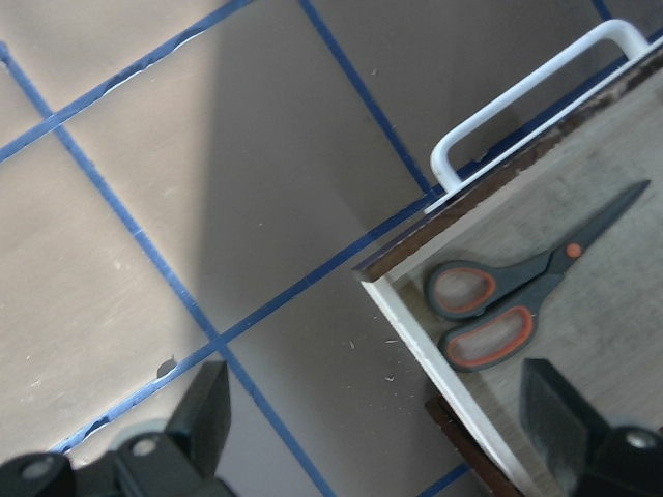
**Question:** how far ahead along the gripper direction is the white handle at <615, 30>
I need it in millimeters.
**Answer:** 191 millimeters

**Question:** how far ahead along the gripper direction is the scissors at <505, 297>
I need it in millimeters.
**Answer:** 171 millimeters

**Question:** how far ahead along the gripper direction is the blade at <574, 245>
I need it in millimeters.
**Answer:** 185 millimeters

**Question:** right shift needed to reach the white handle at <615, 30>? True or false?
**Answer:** true

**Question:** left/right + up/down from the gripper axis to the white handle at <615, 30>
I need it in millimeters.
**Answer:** 163 millimeters to the right, then 144 millimeters up

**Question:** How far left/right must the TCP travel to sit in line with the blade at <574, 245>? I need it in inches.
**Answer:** 5.8 inches to the right

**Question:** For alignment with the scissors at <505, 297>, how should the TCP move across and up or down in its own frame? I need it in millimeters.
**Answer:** 97 millimeters to the right, then 31 millimeters down

